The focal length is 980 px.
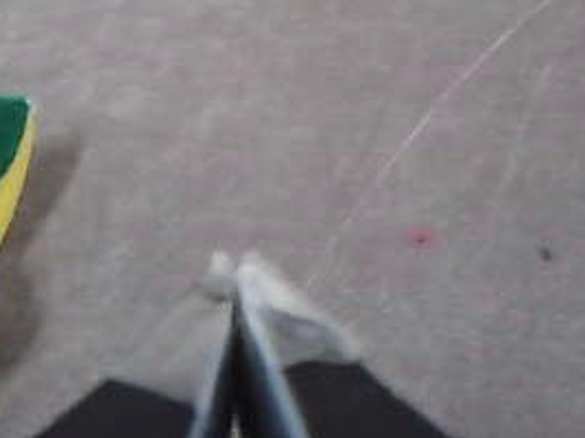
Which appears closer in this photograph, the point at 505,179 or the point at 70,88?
the point at 505,179

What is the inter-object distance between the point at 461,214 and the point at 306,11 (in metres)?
0.142

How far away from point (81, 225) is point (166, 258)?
3.4 cm

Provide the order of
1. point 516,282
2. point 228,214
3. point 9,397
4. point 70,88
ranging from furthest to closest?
point 70,88 → point 228,214 → point 516,282 → point 9,397

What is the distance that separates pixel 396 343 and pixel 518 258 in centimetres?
5.1

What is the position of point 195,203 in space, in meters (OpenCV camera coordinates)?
(-0.032, -0.005, 0.329)

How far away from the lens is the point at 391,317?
29.1cm

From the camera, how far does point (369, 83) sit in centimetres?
38.0

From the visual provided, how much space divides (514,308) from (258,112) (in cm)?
12.6

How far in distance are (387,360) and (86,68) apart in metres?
0.188

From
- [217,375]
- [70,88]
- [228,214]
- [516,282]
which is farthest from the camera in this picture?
[70,88]

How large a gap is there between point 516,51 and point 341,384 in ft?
1.048

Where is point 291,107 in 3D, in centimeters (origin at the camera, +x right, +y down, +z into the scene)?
(0.0, -4.2, 36.9)

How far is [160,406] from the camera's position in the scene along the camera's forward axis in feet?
0.305

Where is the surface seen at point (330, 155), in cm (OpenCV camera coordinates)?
(1.3, -2.2, 34.7)

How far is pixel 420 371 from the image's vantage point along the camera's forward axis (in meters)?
0.277

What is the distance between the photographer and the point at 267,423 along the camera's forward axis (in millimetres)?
105

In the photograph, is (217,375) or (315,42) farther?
(315,42)

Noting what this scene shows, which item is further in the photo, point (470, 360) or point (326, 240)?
point (326, 240)

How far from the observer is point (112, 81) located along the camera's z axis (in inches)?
15.23

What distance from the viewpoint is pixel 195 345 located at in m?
0.106

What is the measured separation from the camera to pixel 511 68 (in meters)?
0.385

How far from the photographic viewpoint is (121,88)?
0.382 m
